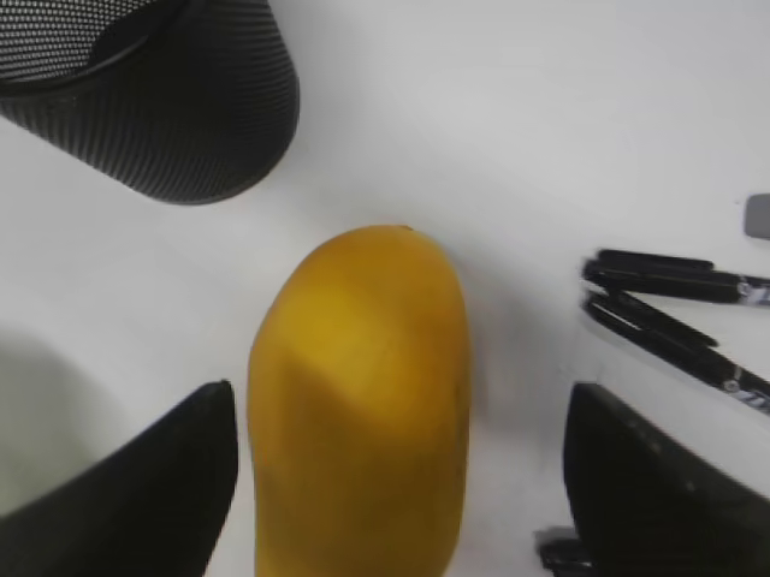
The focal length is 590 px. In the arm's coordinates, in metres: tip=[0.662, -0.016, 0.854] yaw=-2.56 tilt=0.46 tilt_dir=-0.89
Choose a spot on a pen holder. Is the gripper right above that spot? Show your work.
Pen holder: at (157, 96)
Going straight down, the gripper lands at: (404, 383)
Error right in the image ≈ -0.052 m
Error up in the image ≈ 0.068 m
Image right, in the arm's axes = (cos(yaw), sin(yaw)) = (cos(-2.56), sin(-2.56)) = (-0.836, -0.549)
Image up, in the arm's axes = (-sin(yaw), cos(yaw)) = (0.549, -0.836)
Move = error right × image right + error up × image up = -0.052 × (-0.836, -0.549) + 0.068 × (0.549, -0.836) = (0.081, -0.028) m
Goal = tip + move = (0.662, -0.016) + (0.081, -0.028) = (0.743, -0.044) m
Length of the move = √(0.081² + (-0.028)²) = 0.086 m
Lined up (within 0.02 m)? 0.086 ≥ 0.02, so no
